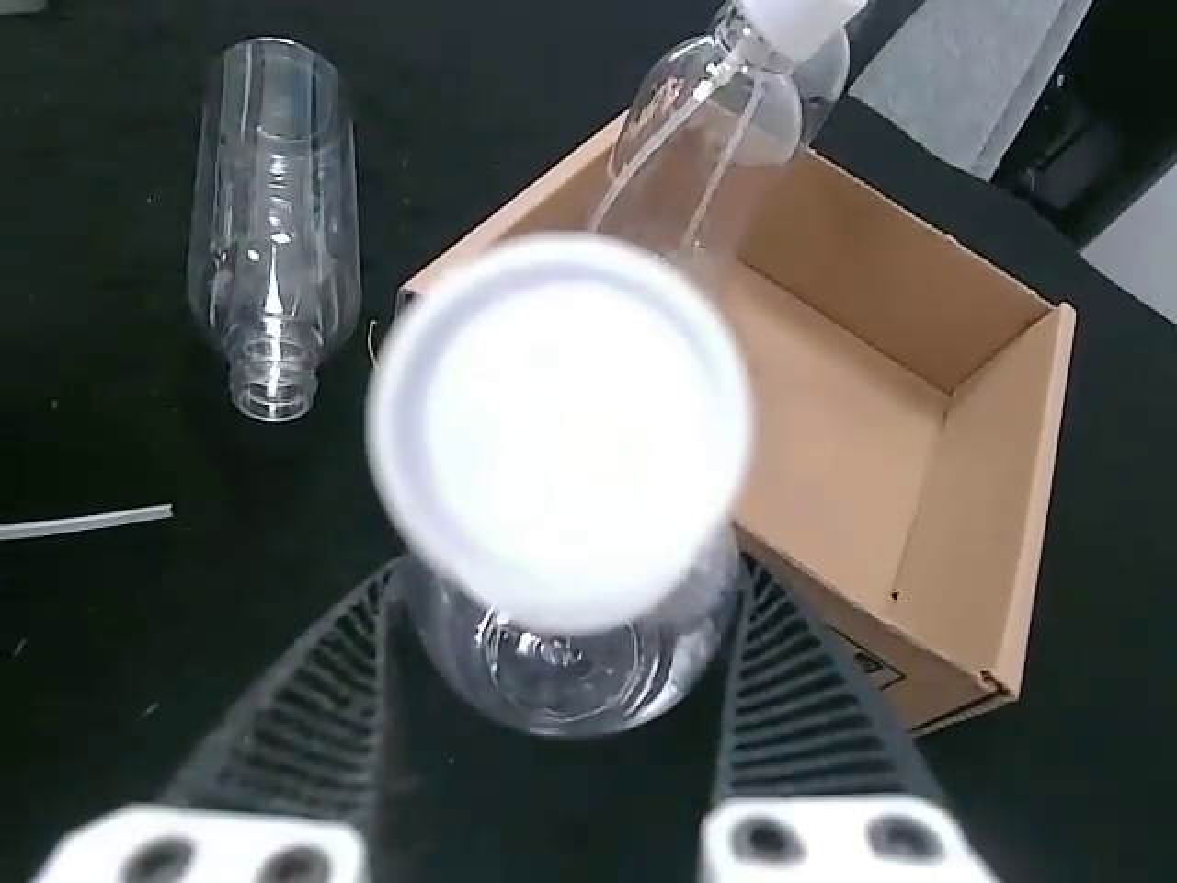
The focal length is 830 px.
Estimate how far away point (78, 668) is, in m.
0.168
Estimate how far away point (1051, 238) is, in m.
0.367
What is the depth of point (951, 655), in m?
0.187
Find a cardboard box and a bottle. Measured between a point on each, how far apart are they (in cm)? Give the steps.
Cardboard box: pixel (909, 368), depth ≈ 28.9 cm
Bottle: pixel (276, 230), depth ≈ 19.9 cm
Offset across the image ≈ 18.8 cm
Depth offset = 28.9 − 19.9 = 9.0 cm
Straight-line distance = √(offset across the image² + depth offset²) = √(18.8² + 9.0²) = 20.8 cm
